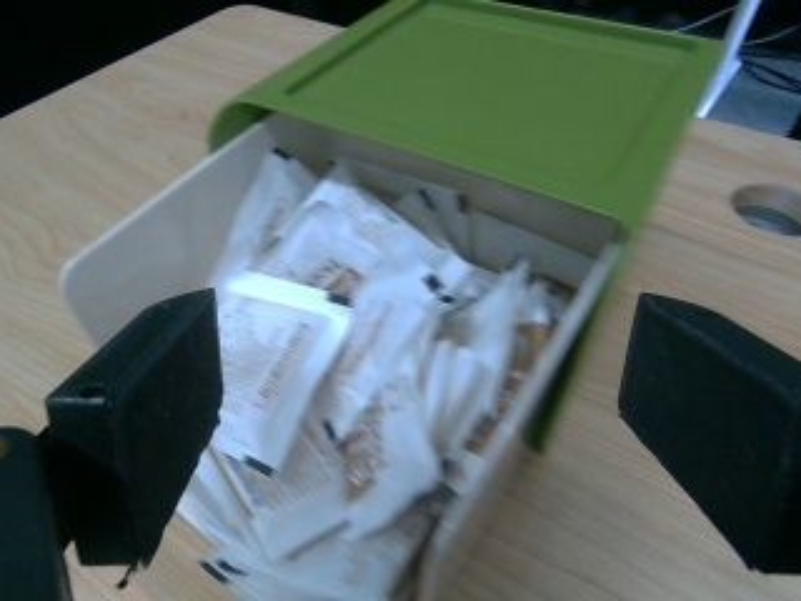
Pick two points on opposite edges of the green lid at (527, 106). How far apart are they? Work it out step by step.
Real span ≈ 14.0 cm
Endpoints: (297, 60), (680, 137)
Span in the image = √((680 - 297)² + (137 - 60)²) = 391 px
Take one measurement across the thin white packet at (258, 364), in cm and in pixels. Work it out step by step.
Real span ≈ 6.4 cm
Endpoints: (218, 448), (297, 286)
Span in the image = √((297 - 218)² + (448 - 286)²) = 180 px
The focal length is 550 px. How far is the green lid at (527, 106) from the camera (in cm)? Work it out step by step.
Depth = focal length × real span / span in the image = 550 × 14.0 / 391 = 19.7 cm
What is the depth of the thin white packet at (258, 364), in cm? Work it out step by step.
Depth = focal length × real span / span in the image = 550 × 6.4 / 180 = 19.6 cm
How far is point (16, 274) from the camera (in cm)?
33.2
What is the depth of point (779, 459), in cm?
6.5
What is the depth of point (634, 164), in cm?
15.7
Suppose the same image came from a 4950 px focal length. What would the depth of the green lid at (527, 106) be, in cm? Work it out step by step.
Depth = focal length × real span / span in the image = 4950 × 14.0 / 391 = 177.2 cm
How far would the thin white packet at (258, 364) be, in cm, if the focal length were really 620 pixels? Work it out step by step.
Depth = focal length × real span / span in the image = 620 × 6.4 / 180 = 22.0 cm
